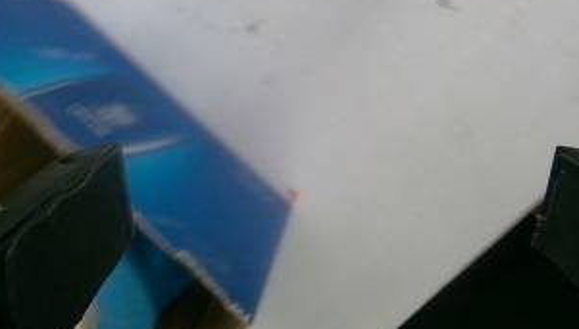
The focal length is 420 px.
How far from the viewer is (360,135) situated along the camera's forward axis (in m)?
0.33

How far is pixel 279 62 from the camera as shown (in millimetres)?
321

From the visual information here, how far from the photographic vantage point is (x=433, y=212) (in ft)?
1.10

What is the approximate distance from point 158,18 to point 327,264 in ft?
0.79

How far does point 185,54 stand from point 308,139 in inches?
4.65

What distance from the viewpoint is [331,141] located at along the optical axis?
1.085ft

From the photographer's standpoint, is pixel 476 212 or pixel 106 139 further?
pixel 476 212

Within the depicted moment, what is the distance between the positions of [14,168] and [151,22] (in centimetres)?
15.1

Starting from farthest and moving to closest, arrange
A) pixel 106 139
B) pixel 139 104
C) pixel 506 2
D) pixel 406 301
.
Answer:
pixel 406 301, pixel 506 2, pixel 139 104, pixel 106 139

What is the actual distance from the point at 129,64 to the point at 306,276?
8.79 inches

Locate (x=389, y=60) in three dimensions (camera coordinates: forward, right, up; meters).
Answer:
(0.313, 0.076, 0.079)

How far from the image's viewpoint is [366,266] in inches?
13.88

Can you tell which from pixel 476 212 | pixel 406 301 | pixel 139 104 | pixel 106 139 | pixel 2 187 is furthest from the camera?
pixel 406 301

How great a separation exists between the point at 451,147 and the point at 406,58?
77mm

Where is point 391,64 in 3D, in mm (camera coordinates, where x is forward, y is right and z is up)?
(313, 77, 76)

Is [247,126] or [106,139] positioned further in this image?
[247,126]

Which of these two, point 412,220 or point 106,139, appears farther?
point 412,220

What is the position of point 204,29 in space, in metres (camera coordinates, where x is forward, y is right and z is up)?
(0.320, -0.066, 0.105)

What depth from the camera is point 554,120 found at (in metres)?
0.31

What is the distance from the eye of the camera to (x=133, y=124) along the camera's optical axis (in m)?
0.25

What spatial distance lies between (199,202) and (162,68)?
14.7cm

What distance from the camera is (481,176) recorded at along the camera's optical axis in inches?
12.85

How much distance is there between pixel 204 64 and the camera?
32.7 centimetres
